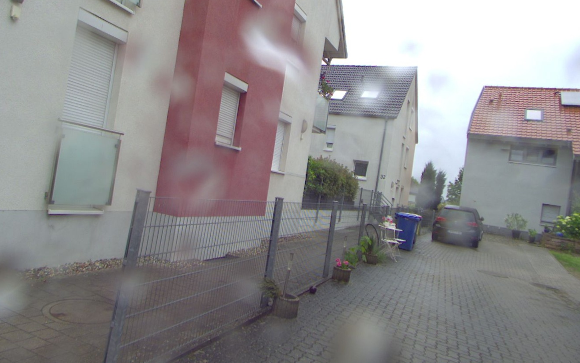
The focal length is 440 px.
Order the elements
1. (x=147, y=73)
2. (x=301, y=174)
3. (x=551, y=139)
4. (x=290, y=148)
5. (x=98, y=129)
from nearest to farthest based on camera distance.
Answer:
(x=98, y=129)
(x=147, y=73)
(x=290, y=148)
(x=301, y=174)
(x=551, y=139)

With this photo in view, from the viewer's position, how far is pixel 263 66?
9050 millimetres

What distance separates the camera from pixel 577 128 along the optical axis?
2653cm

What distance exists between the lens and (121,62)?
624 centimetres

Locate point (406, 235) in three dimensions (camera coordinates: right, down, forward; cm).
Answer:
(351, 158, 1361)

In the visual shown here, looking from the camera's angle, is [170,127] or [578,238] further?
[578,238]

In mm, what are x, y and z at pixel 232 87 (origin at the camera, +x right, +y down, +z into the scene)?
(-1102, -1706, 8110)

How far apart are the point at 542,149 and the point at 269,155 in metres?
22.9

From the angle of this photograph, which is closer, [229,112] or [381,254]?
[229,112]

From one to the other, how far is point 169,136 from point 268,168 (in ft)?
10.3

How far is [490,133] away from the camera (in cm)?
2736

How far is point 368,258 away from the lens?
30.8ft

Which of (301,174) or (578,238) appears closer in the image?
(301,174)

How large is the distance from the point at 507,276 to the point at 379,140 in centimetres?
1381

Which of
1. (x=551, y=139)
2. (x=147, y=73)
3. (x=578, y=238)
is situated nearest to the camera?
(x=147, y=73)

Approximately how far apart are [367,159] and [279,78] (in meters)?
16.7

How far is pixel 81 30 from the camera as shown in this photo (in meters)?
5.60

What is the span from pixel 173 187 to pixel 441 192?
107 ft

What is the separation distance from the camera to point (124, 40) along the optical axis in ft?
20.1

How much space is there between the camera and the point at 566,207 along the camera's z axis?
2601cm

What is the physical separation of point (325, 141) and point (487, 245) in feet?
36.4

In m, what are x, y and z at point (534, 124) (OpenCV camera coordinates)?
(14.83, -3.38, 27.55)

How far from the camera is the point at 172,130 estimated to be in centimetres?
718
